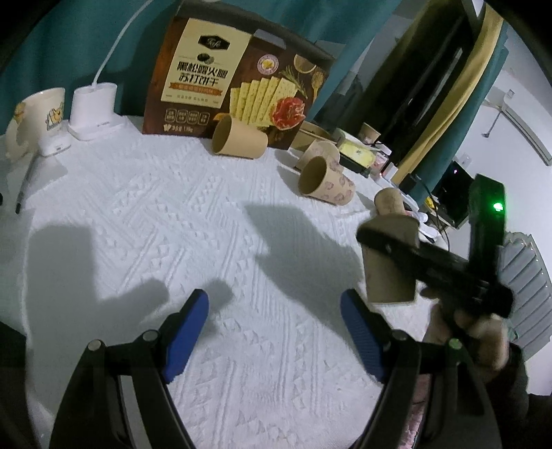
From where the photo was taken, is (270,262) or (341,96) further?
(341,96)

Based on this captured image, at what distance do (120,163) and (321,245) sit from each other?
30.0cm

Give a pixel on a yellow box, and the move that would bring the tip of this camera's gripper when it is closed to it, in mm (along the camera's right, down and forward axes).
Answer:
[357, 152], offset (244, -276, 415)

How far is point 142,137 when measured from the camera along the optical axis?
27.7cm

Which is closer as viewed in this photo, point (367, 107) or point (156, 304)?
point (156, 304)

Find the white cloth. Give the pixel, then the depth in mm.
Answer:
(193,214), 223 mm

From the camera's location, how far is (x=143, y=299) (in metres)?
0.139

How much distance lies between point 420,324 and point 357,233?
9.00 inches

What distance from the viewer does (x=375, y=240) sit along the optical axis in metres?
0.182

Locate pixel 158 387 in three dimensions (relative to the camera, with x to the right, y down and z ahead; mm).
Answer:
(-38, 49, 48)

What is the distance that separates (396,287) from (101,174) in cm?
35.4

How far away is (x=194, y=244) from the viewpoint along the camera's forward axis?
0.651 ft

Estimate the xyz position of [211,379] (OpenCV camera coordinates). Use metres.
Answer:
(-0.045, 0.104, 0.124)

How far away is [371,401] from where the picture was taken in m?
0.152

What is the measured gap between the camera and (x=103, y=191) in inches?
7.09

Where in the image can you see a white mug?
[38, 114]

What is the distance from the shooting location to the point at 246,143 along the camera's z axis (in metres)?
0.326

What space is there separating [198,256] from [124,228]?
0.266 feet

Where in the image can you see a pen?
[23,185]

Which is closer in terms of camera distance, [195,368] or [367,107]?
[195,368]

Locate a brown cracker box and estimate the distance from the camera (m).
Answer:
(238, 76), 0.285 m

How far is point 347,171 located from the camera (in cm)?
57.6
